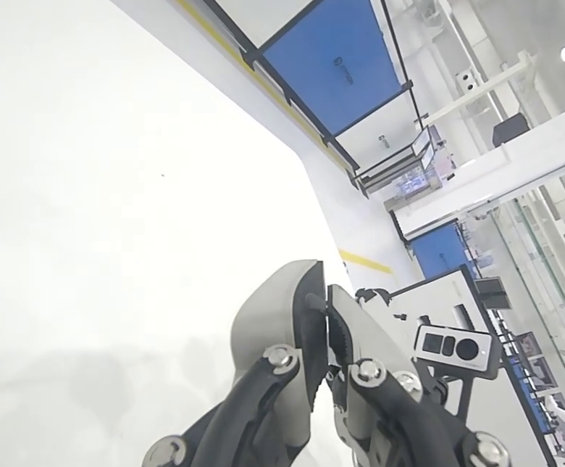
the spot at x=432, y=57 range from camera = 4.13 m
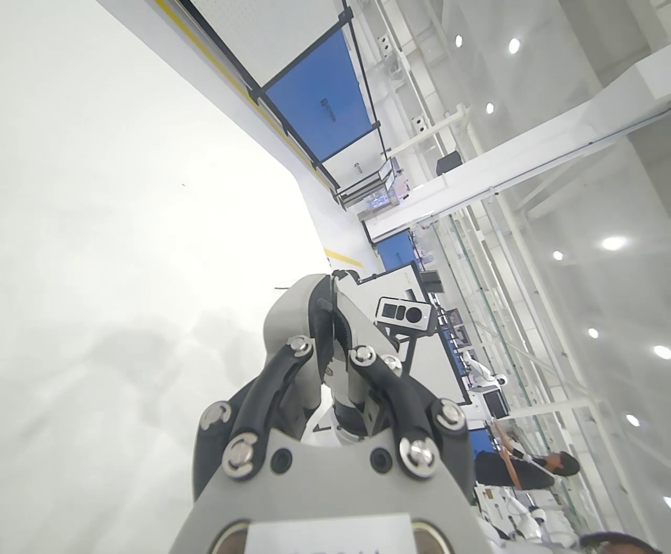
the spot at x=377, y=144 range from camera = 3.22 m
